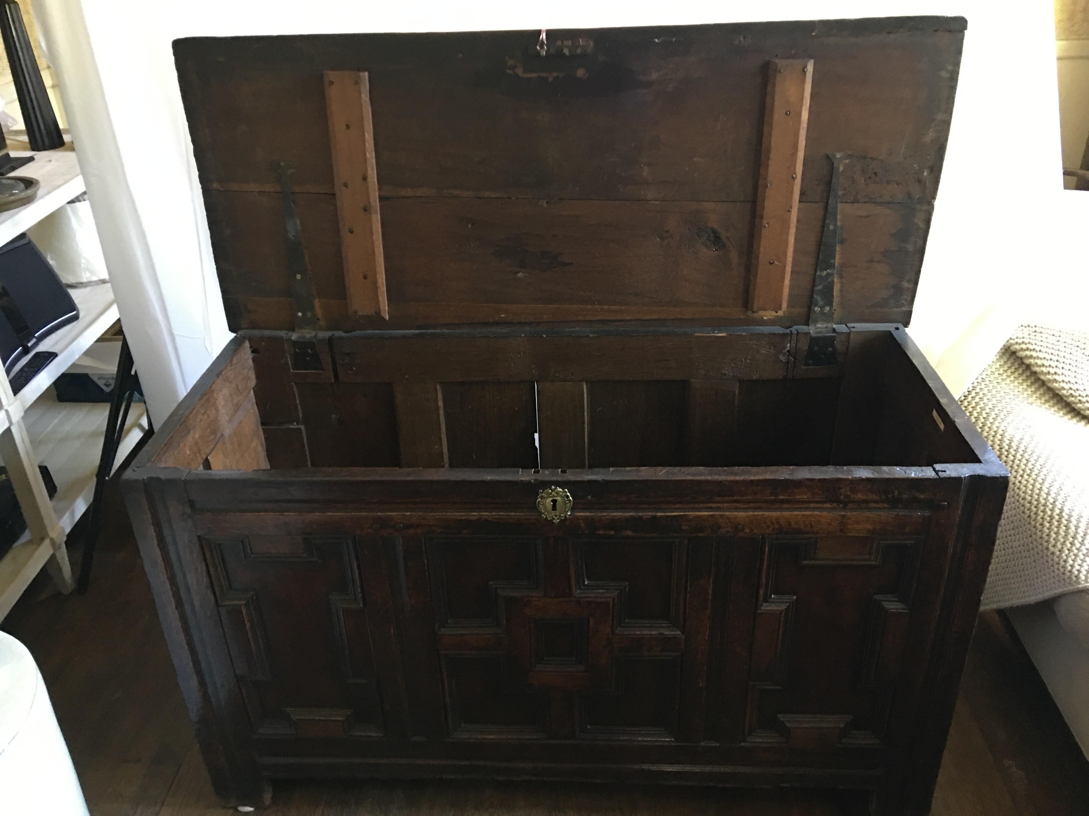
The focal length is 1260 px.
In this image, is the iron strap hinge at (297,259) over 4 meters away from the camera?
No.
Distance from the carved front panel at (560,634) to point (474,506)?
0.25 meters.
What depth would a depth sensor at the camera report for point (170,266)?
2.25 meters.
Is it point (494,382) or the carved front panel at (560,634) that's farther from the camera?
Point (494,382).
